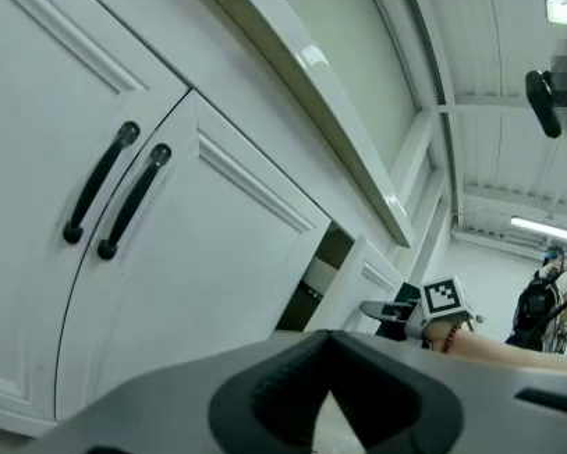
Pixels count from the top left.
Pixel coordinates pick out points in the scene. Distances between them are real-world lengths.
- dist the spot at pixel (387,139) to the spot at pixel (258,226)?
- About 1.77 metres
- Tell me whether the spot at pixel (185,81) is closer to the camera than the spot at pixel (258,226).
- Yes
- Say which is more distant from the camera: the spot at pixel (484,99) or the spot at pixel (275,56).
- The spot at pixel (484,99)
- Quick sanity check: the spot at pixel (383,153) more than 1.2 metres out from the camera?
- Yes
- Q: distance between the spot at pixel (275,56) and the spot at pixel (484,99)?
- About 2.53 metres
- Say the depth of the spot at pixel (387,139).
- About 1.59 metres
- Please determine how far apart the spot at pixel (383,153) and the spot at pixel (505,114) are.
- About 1.60 metres
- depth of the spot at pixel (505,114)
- About 1.30 metres
